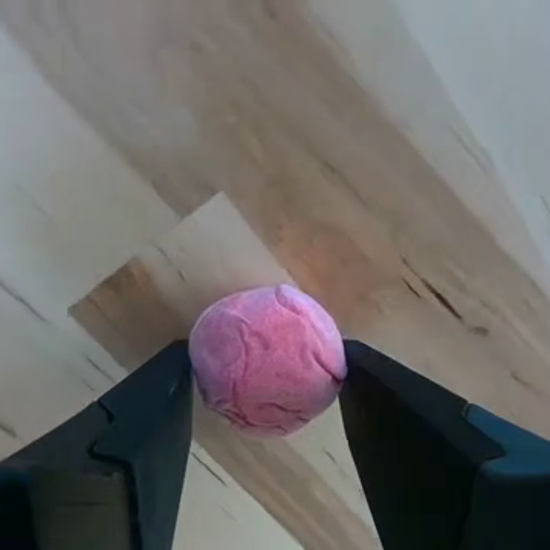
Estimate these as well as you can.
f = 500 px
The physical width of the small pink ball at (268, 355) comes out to 3.0 cm.
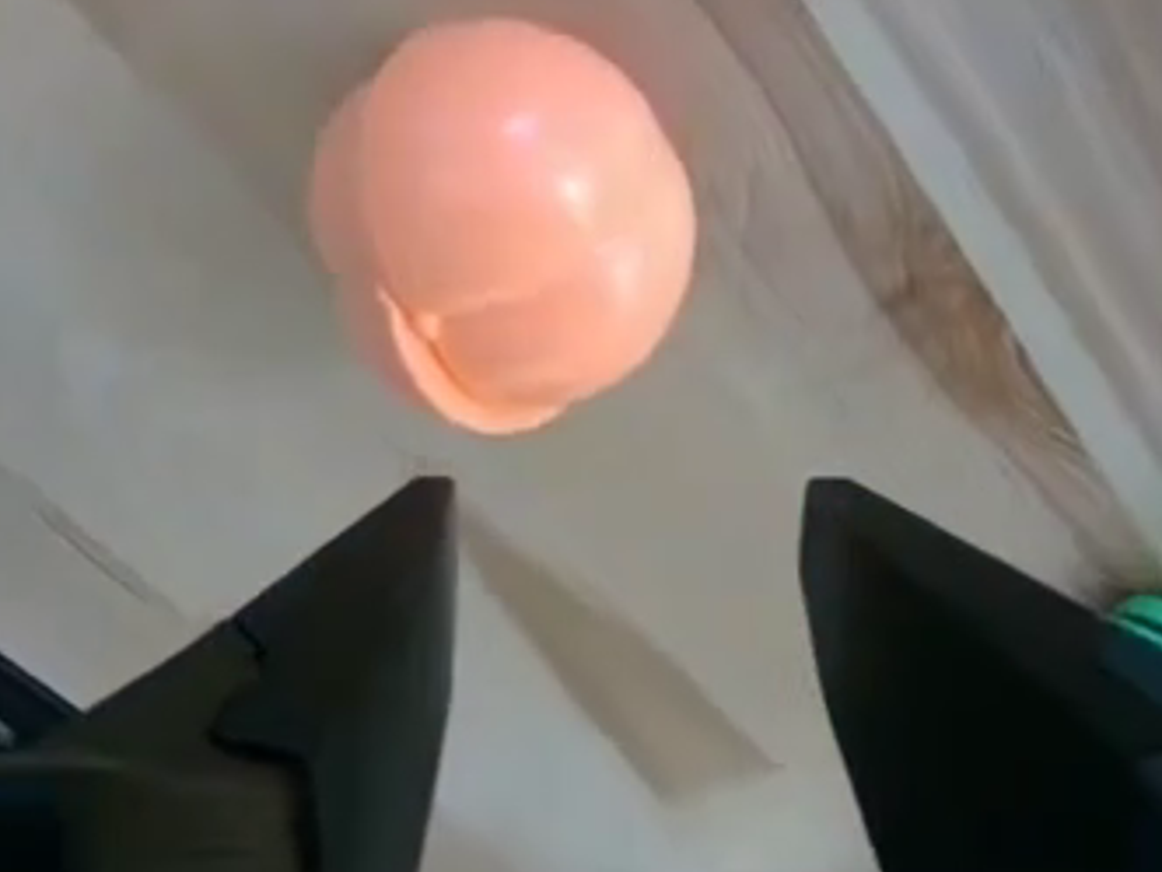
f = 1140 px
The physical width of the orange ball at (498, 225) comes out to 4.8 cm.
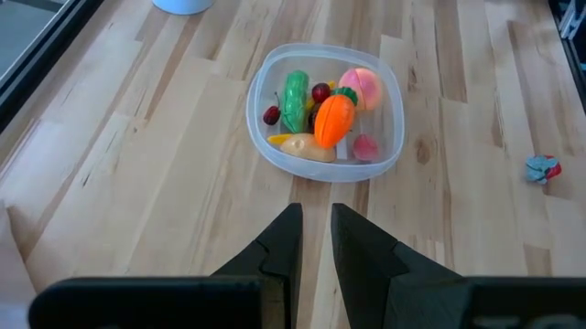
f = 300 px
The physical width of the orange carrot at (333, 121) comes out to 3.8 cm.
